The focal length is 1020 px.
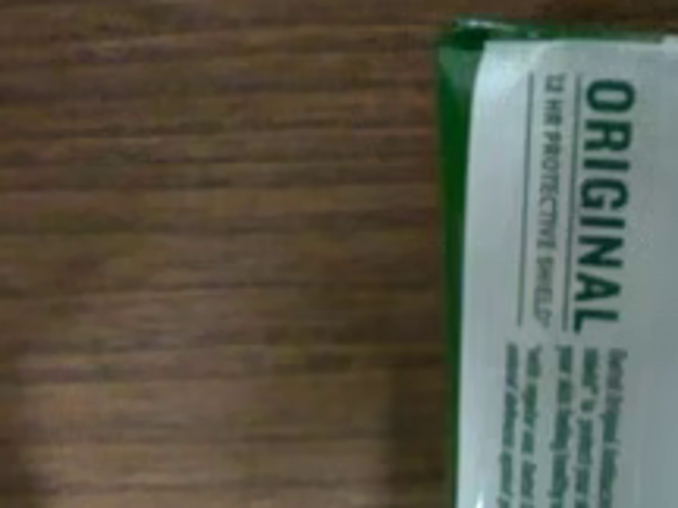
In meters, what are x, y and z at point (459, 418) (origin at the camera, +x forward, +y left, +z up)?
(0.078, -0.009, -0.013)

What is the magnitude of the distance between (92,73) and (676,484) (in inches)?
2.76

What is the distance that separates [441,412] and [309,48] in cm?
3.9

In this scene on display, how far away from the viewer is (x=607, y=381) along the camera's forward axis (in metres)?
0.07

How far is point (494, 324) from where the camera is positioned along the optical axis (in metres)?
0.07

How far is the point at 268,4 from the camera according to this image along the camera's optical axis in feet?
0.34

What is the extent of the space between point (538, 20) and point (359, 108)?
0.02 m

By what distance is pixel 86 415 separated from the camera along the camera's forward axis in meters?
0.12

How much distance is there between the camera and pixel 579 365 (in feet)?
0.24

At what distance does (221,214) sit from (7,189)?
0.073 ft

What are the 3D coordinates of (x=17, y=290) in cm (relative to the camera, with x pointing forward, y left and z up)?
(11.5, 3.3, -0.4)

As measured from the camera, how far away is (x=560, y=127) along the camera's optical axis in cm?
7.2

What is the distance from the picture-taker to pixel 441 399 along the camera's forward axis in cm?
10.6

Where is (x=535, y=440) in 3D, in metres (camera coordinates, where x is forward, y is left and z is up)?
(0.075, -0.015, -0.014)

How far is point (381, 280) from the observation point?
0.11 meters

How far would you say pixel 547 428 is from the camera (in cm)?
7.5

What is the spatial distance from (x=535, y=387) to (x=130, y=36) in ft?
0.19

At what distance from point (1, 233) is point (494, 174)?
61mm
